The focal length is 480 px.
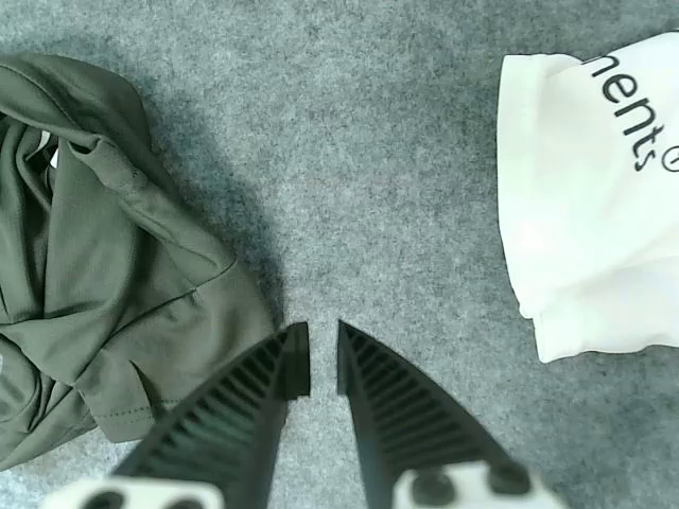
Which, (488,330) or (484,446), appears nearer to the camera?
(484,446)

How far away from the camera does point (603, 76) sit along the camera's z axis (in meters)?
0.212

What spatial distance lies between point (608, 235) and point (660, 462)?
0.416 ft

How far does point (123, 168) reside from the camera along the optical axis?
191 millimetres

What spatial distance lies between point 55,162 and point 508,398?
24.9cm

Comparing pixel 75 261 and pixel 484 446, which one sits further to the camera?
pixel 75 261

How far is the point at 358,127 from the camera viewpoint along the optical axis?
0.770 ft

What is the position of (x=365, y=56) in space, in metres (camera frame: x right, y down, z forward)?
(0.013, -0.095, 0.230)

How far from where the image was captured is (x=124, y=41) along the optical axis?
23.9 cm

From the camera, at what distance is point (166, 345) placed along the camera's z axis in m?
0.249

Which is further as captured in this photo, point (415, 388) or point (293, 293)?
point (293, 293)

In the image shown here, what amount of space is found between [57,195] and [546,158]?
0.222m

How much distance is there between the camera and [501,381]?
248 mm

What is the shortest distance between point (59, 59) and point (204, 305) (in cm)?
13.0

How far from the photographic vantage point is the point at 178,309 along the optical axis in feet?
0.823

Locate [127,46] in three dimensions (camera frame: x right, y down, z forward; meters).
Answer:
(-0.104, -0.105, 0.239)

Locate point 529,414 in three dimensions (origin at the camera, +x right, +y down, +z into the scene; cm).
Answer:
(10.0, 8.2, 24.9)

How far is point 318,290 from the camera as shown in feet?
0.817

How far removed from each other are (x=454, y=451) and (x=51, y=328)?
21.5 cm

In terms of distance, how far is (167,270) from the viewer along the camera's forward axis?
24.9 centimetres

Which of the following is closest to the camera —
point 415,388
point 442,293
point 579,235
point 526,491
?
point 526,491

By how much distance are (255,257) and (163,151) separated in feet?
0.233

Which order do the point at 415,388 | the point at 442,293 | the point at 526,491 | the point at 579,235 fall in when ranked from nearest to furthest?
the point at 526,491 < the point at 415,388 < the point at 579,235 < the point at 442,293
